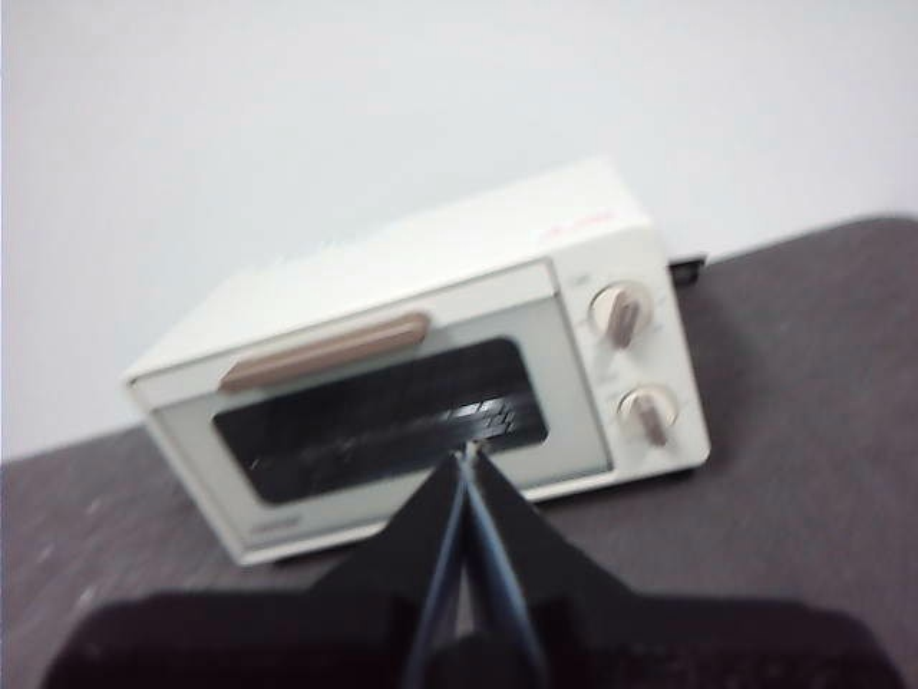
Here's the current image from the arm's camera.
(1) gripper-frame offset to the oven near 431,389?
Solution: left: 25 millimetres, then down: 112 millimetres, then forward: 273 millimetres
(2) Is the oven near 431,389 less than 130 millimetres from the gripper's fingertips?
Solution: no
